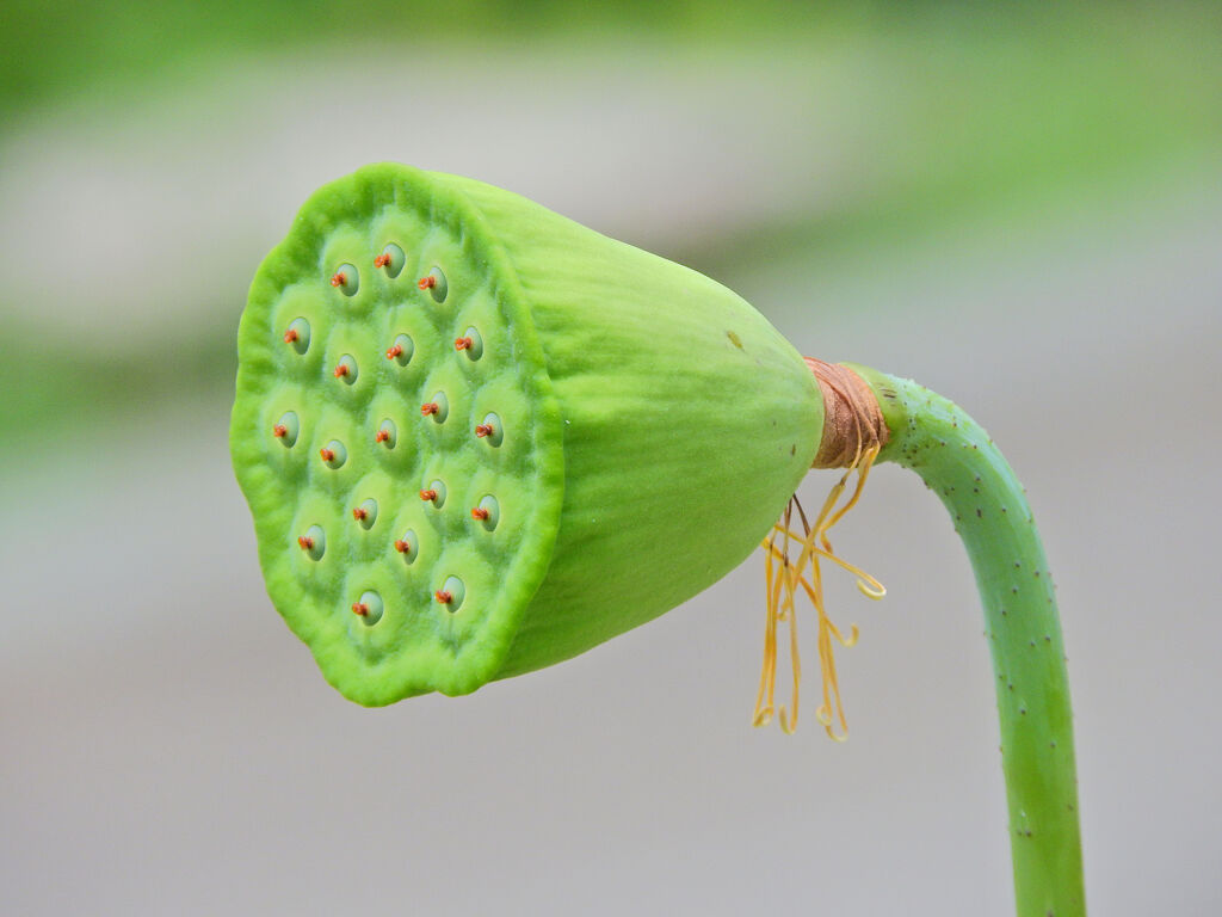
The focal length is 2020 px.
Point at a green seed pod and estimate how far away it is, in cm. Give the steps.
Position in the image: (499, 429)
Opposite edges: (235, 419), (816, 449)
Apparent size = √((816 − 235)² + (449 − 419)²) = 582 px
Physical size ≈ 8.0 cm
Distance = focal length × physical size / apparent size = 2020 × 8.0 / 582 = 27.8 cm
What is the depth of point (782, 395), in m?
0.291
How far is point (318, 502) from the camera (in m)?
0.297
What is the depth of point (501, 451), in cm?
26.7
